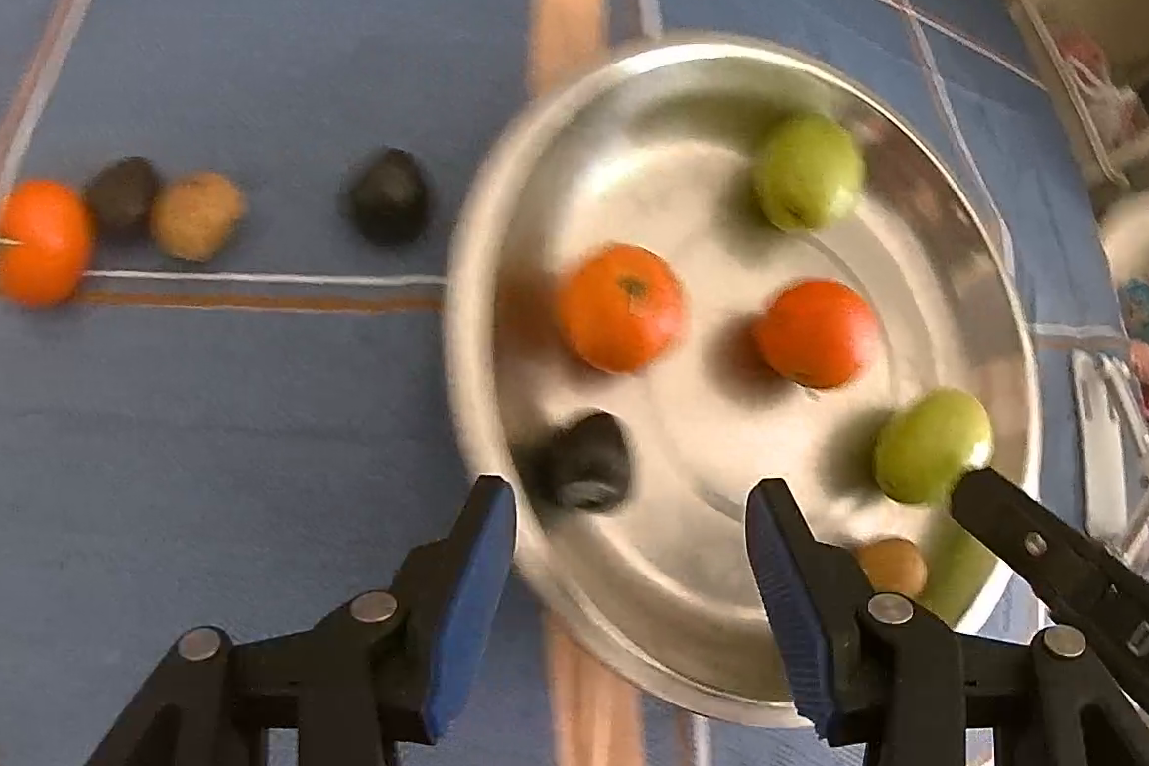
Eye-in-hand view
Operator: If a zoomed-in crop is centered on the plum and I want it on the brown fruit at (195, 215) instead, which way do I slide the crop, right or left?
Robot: Left
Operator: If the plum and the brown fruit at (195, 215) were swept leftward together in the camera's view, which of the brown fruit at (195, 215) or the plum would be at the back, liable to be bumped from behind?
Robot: The plum
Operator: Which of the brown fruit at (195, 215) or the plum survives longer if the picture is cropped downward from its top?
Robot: The plum
